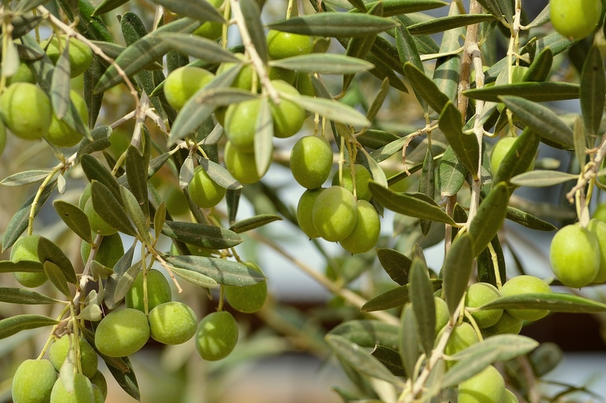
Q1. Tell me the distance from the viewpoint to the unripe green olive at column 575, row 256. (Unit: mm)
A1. approximately 395 mm

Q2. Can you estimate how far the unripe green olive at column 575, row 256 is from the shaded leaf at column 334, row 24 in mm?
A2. approximately 134 mm

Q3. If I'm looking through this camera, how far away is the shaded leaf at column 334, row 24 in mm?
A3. approximately 407 mm

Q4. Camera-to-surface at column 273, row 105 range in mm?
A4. approximately 373 mm

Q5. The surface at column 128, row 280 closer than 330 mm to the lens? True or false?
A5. false

